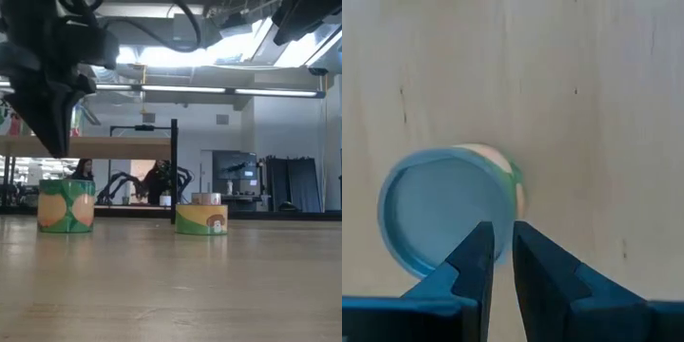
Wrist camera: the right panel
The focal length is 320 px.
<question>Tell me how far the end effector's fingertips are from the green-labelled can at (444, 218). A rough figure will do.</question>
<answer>4 cm</answer>
